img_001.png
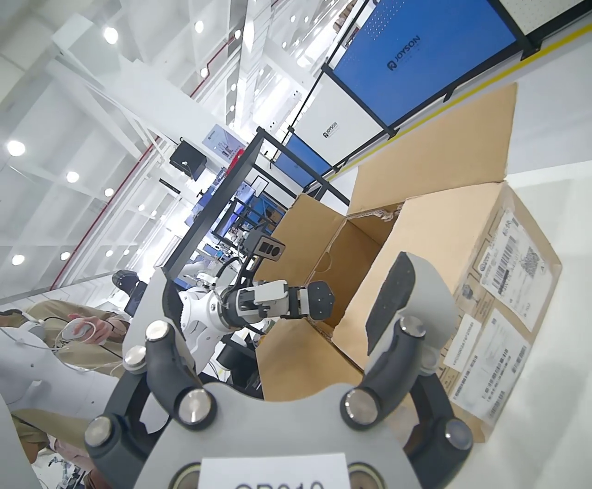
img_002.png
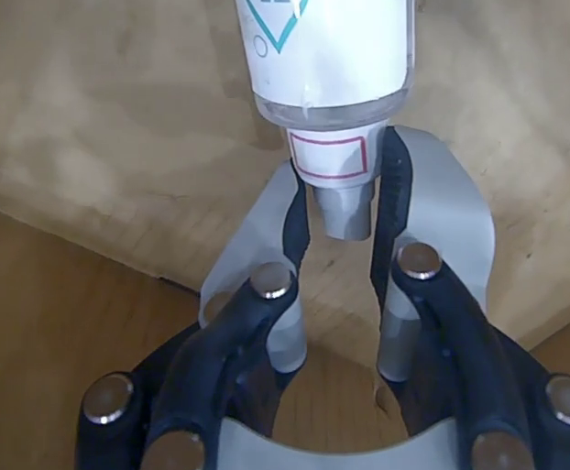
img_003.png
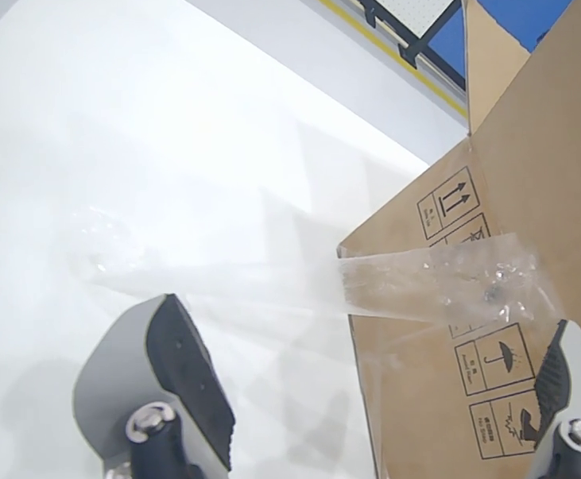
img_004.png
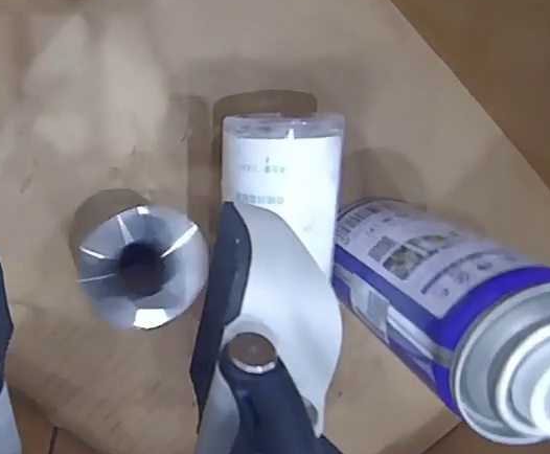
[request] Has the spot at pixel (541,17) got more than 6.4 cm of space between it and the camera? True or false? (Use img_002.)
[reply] true
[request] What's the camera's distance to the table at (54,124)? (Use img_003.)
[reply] 29.4 cm
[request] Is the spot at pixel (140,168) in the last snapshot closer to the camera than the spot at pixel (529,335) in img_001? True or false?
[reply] true
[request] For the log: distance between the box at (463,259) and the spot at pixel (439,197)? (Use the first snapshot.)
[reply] 10.1 cm
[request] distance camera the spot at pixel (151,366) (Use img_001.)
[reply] 6.6 cm
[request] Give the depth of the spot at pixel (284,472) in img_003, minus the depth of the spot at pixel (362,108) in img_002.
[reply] 15.0 cm
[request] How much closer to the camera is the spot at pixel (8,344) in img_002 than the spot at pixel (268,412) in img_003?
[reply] 11.3 cm
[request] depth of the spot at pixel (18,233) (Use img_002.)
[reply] 15.9 cm
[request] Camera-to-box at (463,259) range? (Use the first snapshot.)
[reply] 20.0 cm
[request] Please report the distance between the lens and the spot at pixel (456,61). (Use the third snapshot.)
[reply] 246.6 cm
